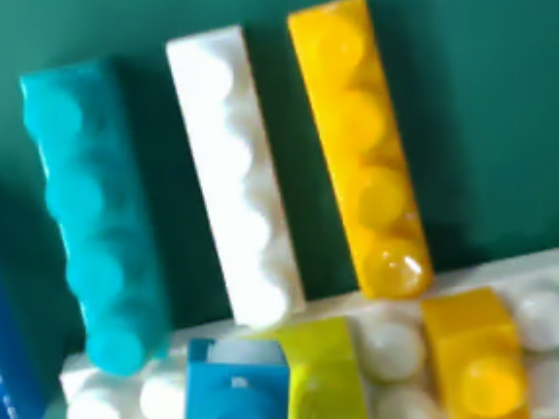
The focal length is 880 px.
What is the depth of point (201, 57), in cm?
34.2
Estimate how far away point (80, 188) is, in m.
0.333
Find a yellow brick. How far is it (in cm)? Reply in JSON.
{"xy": [332, 28], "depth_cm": 34.0}
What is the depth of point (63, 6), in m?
0.374
